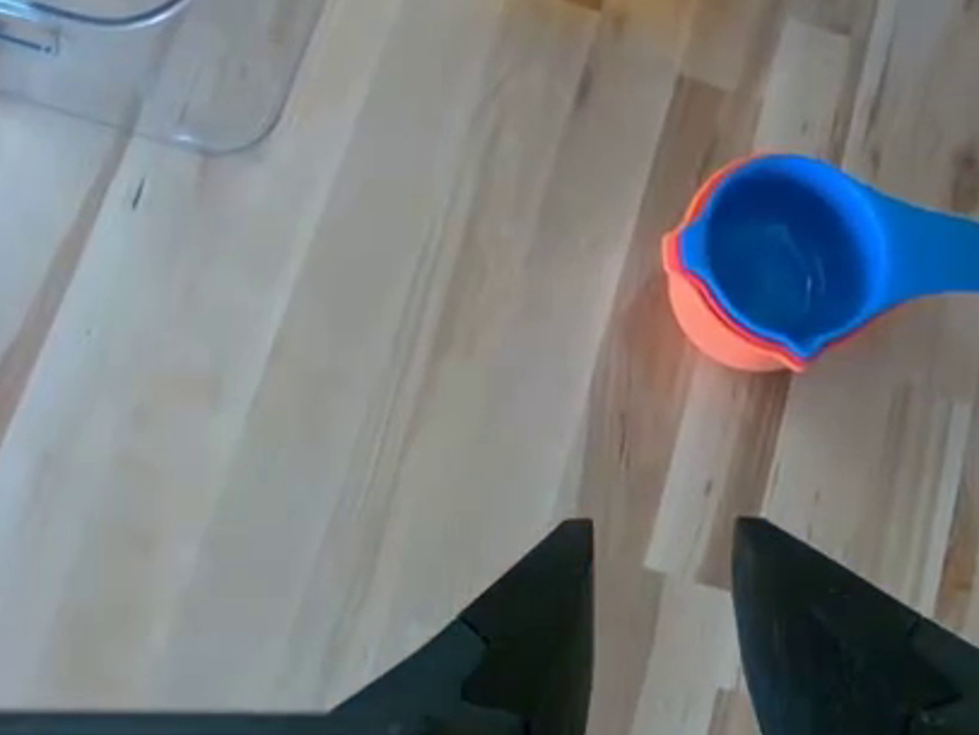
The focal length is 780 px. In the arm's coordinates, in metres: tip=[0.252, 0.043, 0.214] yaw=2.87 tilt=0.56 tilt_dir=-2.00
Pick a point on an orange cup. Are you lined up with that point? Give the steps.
Orange cup: at (705, 324)
Where the gripper would land: (576, 572)
Offset right in the image ≈ 0.051 m
Offset up in the image ≈ 0.098 m
Image right, in the arm's axes = (cos(yaw), sin(yaw)) = (cos(2.87), sin(2.87)) = (-0.963, 0.268)
Image up, in the arm's axes = (-sin(yaw), cos(yaw)) = (-0.268, -0.963)
Move = offset right · image right + offset up · image up = 0.051 · (-0.963, 0.268) + 0.098 · (-0.268, -0.963) = (-0.075, -0.081) m
Target = tip + move = (0.252, 0.043) + (-0.075, -0.081) = (0.177, -0.038) m
Distance to move = √((-0.075)² + (-0.081)²) = 0.110 m
Lined up (within 0.02 m)? 0.110 ≥ 0.02, so no
